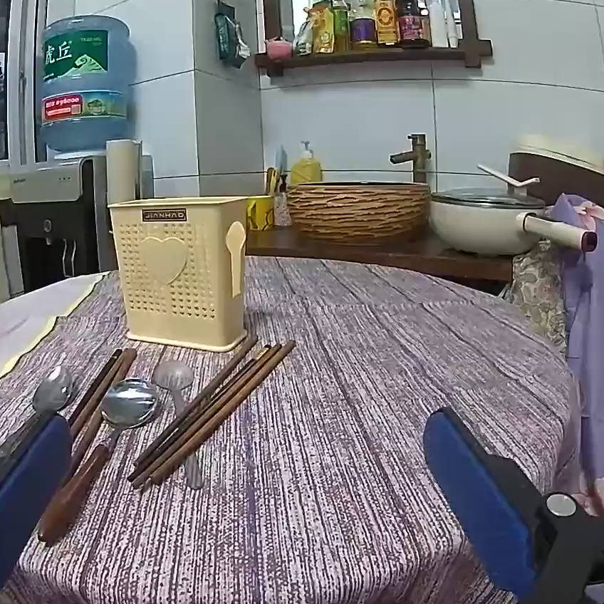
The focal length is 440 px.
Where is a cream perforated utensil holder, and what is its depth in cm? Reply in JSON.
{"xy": [179, 250], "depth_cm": 43.3}
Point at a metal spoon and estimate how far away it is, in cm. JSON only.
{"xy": [172, 375], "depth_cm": 37.8}
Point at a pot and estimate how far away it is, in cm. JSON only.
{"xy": [480, 221], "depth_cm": 79.6}
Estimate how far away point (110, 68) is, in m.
1.04
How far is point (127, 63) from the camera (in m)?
1.10
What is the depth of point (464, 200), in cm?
81.6
